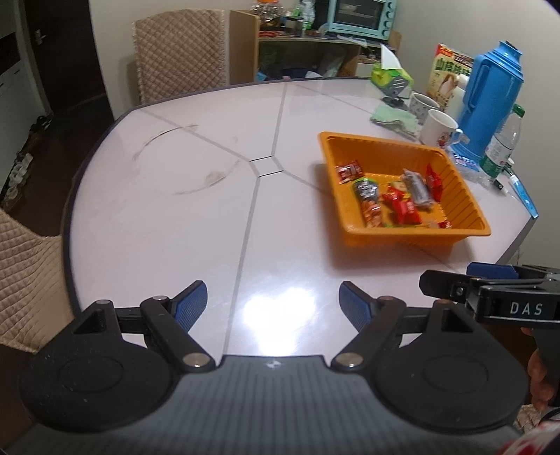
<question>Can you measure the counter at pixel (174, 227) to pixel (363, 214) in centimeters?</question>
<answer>About 28.6cm.</answer>
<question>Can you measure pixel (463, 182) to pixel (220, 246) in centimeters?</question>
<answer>About 43.3cm.</answer>
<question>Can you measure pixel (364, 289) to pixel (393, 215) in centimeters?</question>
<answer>About 15.0cm.</answer>
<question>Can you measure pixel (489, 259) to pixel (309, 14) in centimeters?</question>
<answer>About 140.6cm.</answer>
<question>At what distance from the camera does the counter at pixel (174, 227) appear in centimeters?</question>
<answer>Its depth is about 36.6cm.</answer>
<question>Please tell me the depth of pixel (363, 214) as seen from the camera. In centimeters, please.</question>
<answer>Close to 39.0cm.</answer>
